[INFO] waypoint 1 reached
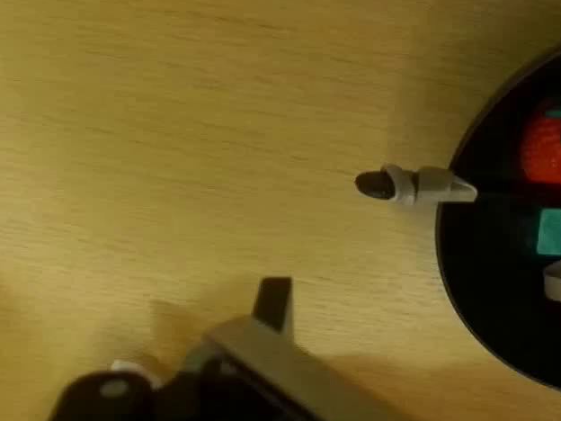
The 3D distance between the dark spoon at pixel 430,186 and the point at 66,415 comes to 17cm.
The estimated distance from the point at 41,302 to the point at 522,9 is 32cm.
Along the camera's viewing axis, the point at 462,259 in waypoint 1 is 28cm out.
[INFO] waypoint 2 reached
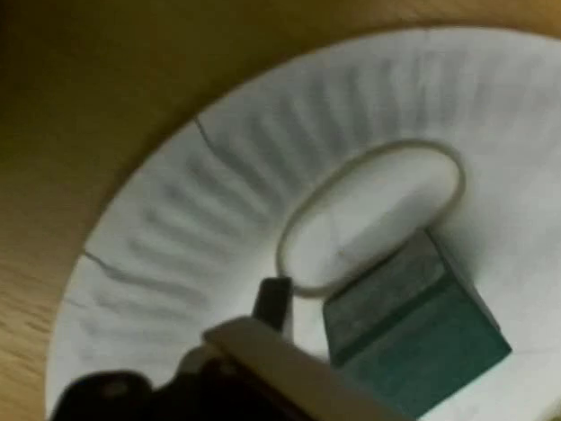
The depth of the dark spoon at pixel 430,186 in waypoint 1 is 24cm.
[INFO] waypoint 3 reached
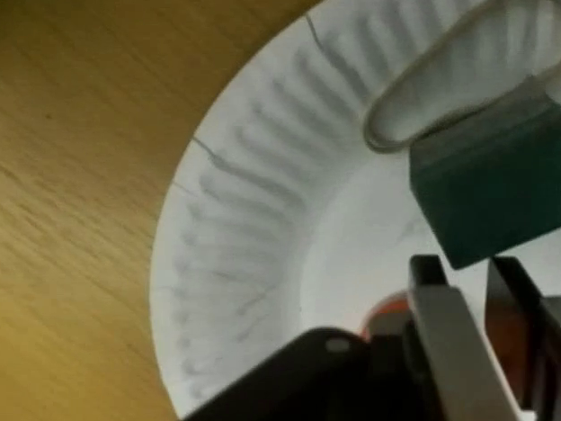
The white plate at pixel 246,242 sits 20cm from the camera.
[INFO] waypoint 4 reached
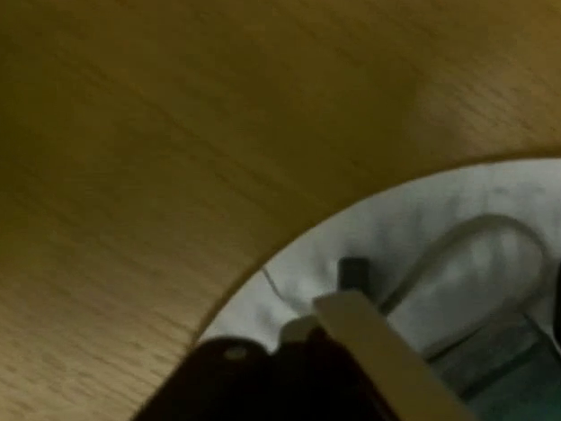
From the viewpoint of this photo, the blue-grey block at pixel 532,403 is 16cm away.
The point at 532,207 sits 16cm from the camera.
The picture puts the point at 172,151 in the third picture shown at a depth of 21cm.
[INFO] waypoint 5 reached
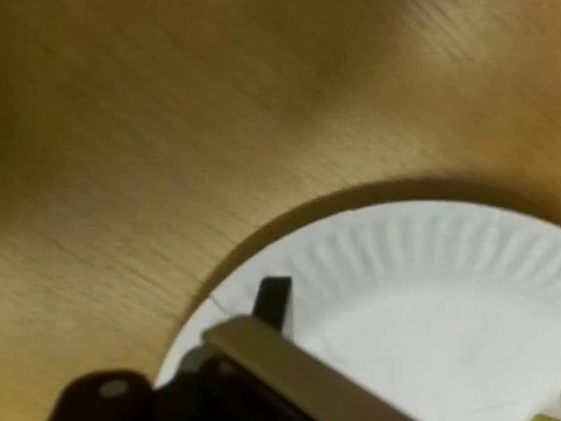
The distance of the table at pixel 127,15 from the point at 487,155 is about 14cm.
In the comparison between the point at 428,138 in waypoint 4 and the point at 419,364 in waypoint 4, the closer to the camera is the point at 419,364 in waypoint 4.
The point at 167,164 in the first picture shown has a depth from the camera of 35cm.
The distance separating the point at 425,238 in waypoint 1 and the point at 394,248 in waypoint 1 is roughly 2cm.
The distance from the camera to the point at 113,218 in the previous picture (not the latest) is 18cm.
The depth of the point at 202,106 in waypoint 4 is 17cm.
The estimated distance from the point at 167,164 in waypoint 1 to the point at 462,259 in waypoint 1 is 16cm.
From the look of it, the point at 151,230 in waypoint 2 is 19cm from the camera.
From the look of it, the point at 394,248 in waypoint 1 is 35cm from the camera.
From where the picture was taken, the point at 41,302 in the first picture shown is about 41cm away.
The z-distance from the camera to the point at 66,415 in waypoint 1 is 10cm.
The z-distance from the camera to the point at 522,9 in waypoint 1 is 28cm.
